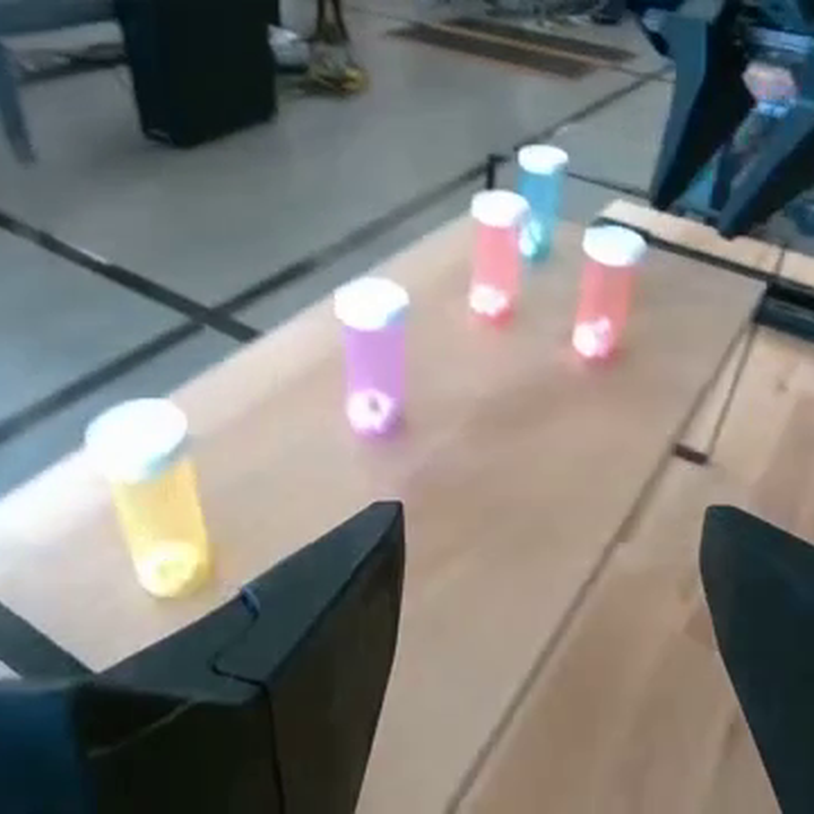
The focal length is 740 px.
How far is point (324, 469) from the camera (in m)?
0.295
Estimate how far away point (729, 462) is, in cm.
54.3
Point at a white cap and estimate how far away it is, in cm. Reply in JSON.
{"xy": [136, 439], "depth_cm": 20.7}
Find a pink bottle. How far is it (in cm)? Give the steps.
Pixel: (613, 245)
Opposite edges: (601, 357), (617, 227)
Apparent span = √((617 − 601)² + (357 − 227)²) = 131 px
Actual span ≈ 6.4 cm
Distance from the camera = focal length × actual span / apparent span = 740 × 6.4 / 131 = 36.2 cm
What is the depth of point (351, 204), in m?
2.832
